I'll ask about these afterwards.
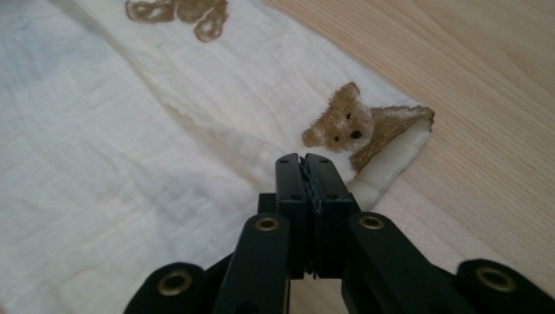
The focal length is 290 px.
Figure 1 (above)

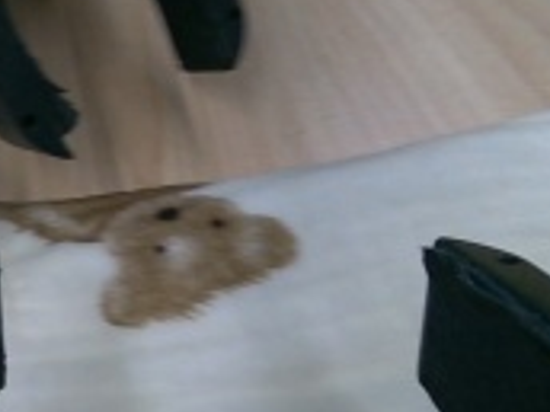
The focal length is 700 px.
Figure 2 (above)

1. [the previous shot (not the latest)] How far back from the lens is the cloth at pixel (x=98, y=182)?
13 cm
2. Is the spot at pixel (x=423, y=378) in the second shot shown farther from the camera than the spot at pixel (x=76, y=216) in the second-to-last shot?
no
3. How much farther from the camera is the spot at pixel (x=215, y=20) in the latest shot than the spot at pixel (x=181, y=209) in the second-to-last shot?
5 cm
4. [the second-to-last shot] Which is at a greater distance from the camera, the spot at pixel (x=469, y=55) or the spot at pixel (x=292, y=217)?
the spot at pixel (x=469, y=55)
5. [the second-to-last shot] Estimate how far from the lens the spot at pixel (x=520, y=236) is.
12 cm
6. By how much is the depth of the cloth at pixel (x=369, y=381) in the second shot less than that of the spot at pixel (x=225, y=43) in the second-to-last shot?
3 cm
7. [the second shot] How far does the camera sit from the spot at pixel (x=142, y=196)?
16 cm
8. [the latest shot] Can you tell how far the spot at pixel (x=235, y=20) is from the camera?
16 cm
